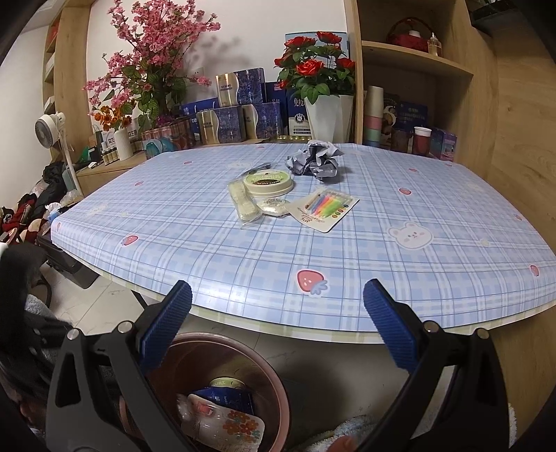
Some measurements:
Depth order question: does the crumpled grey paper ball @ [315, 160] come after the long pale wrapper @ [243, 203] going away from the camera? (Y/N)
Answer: Y
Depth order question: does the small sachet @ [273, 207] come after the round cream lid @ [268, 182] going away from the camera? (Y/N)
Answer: N
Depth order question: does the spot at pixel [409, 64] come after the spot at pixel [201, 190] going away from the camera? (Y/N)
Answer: Y
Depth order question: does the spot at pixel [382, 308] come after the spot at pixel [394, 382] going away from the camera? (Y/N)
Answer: N
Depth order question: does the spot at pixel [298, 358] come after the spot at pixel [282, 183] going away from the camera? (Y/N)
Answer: Y
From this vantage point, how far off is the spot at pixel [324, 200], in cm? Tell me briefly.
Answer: Close to 30.2 cm.
